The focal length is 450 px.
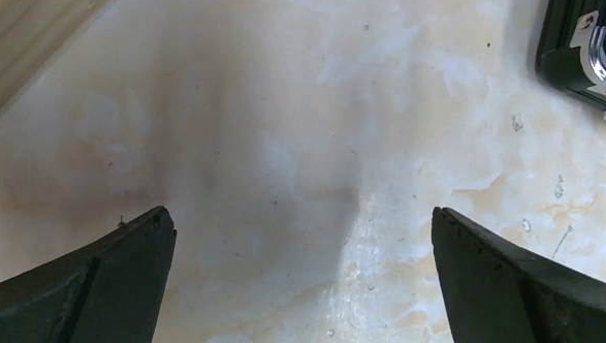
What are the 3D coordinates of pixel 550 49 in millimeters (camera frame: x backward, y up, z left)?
(-188, 52, -106)

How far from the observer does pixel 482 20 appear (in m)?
0.196

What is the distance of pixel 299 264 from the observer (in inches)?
6.88

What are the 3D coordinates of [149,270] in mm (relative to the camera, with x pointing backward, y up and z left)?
(-127, -28, 44)

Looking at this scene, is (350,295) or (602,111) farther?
(602,111)

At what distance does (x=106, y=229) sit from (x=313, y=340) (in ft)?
0.290

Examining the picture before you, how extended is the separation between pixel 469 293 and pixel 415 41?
111 millimetres

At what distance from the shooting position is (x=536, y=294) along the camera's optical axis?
84 mm

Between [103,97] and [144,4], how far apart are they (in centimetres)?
3.6

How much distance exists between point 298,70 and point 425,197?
0.075m

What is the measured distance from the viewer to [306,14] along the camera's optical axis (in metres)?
0.174

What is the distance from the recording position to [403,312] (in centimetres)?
18.7

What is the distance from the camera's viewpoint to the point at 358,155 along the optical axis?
0.181 metres

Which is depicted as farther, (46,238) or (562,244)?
(562,244)

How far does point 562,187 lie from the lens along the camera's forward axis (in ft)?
0.687

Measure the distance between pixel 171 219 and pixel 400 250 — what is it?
0.304ft

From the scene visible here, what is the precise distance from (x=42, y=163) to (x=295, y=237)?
93 mm

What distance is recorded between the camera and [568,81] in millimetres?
187

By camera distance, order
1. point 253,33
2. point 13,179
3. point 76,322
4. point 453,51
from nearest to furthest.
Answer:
1. point 76,322
2. point 13,179
3. point 253,33
4. point 453,51

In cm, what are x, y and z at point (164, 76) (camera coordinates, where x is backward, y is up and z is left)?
(-16.0, 3.4, 5.0)

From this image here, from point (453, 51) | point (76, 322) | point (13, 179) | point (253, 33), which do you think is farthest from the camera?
point (453, 51)

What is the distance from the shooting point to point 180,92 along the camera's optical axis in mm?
162

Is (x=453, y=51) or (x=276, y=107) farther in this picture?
(x=453, y=51)
